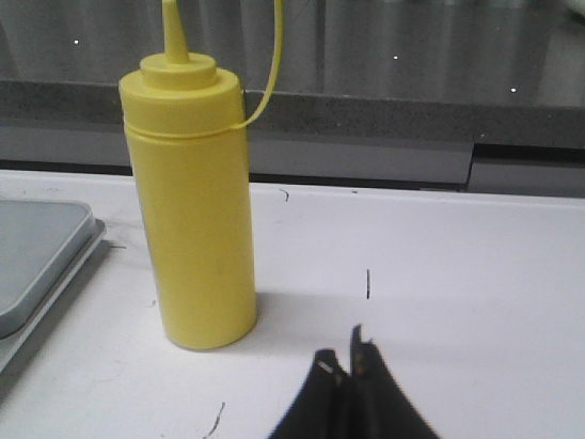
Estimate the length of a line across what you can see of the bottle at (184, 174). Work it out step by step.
Actual size ≈ 6.0 cm
Endpoints: (136, 180), (248, 167)
Apparent size = √((248 − 136)² + (180 − 167)²) = 113 px
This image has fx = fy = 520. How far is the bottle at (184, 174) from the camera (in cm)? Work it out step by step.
Distance = focal length × actual size ÷ apparent size = 520 × 6.0 ÷ 113 = 27.6 cm
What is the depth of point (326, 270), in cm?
42.1
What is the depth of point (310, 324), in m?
0.364
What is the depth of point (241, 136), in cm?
28.3
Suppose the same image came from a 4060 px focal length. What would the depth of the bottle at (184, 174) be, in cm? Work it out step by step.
Distance = focal length × actual size ÷ apparent size = 4060 × 6.0 ÷ 113 = 215.6 cm
